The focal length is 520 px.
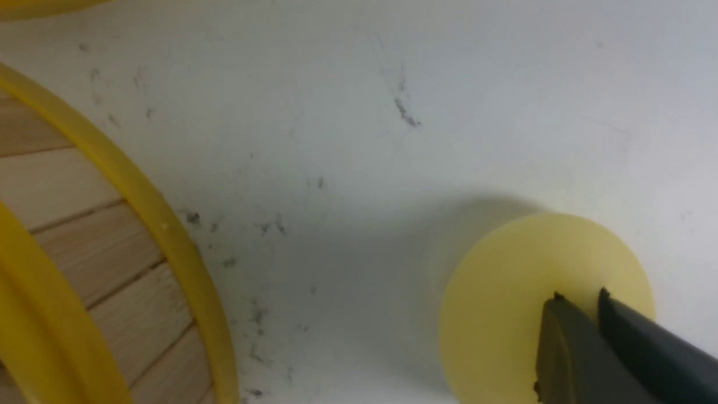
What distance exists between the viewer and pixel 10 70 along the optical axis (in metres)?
0.148

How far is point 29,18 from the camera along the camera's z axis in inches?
5.85

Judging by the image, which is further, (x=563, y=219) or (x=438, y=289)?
(x=438, y=289)

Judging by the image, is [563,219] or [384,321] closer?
[563,219]

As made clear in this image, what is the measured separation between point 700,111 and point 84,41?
0.554ft

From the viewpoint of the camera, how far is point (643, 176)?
143mm

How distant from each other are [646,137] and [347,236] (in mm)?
86

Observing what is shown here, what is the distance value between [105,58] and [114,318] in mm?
76

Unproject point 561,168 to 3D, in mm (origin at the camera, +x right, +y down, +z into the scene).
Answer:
(56, -9, 144)

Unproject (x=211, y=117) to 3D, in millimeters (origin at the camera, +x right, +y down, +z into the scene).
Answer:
(-41, -24, 149)

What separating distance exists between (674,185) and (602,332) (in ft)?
0.232

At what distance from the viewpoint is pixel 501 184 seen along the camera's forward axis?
0.480ft

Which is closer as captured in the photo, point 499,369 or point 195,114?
point 499,369

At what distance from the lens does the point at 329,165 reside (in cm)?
14.9

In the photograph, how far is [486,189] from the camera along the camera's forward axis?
0.147 meters

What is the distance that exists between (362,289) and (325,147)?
4.3 centimetres

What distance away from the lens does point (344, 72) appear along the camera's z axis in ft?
0.474

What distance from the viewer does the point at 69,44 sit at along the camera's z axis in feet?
0.489

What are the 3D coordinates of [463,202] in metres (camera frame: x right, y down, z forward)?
(0.030, 0.000, 0.148)

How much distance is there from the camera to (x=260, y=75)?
0.146 meters

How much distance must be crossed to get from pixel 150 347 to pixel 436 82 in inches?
3.84
